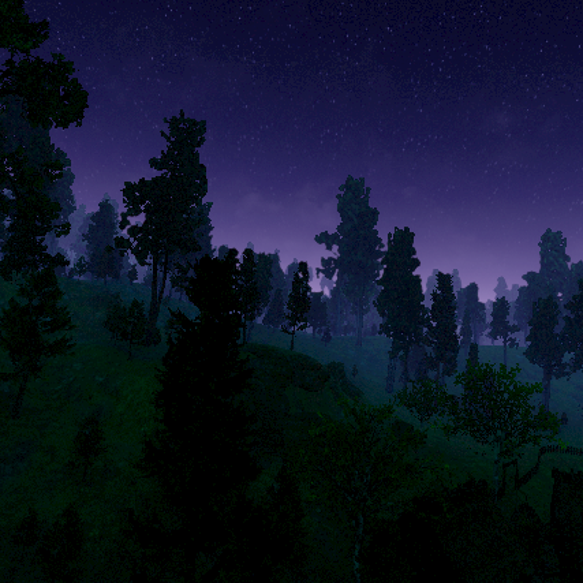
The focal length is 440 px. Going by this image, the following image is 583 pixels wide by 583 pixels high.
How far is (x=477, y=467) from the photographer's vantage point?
64.0 metres

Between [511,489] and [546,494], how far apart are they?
241 inches

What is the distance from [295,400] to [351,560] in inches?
1246

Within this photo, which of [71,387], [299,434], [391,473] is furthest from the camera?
[71,387]

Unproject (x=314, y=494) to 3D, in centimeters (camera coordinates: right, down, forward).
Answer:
(172, 1322, 2996)

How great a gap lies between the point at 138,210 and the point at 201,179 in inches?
478

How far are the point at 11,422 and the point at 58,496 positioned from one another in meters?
12.7

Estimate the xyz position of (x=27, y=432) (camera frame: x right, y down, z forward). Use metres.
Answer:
(-27.40, 14.43, 50.11)

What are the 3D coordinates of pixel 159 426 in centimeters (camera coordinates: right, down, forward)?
(-1588, 1620, 5686)

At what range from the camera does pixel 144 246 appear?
76569 millimetres

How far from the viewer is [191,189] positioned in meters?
76.9

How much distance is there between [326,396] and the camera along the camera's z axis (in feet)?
245

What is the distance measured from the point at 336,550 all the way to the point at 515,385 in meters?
25.4

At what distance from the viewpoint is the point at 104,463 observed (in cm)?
4834

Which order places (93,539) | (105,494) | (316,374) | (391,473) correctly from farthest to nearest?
(316,374) > (105,494) > (93,539) > (391,473)

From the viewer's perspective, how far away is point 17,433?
4934cm

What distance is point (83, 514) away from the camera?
137 ft

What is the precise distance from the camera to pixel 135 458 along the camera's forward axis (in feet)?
165

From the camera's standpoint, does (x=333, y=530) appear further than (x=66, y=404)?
No

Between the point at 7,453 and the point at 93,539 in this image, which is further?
the point at 7,453

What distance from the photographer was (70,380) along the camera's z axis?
6252cm

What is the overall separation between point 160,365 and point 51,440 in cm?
1669
